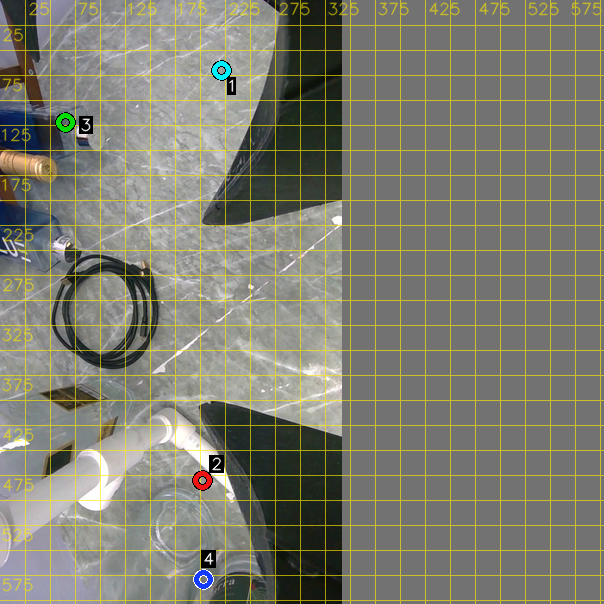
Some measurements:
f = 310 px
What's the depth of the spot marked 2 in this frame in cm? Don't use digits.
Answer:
thirty-nine centimetres
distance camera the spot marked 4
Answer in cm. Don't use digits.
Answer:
thirty-eight centimetres
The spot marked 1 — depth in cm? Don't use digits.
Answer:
forty-three centimetres
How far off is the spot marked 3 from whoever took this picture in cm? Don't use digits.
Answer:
forty centimetres
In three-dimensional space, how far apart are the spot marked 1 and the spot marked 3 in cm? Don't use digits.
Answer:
twenty-three centimetres
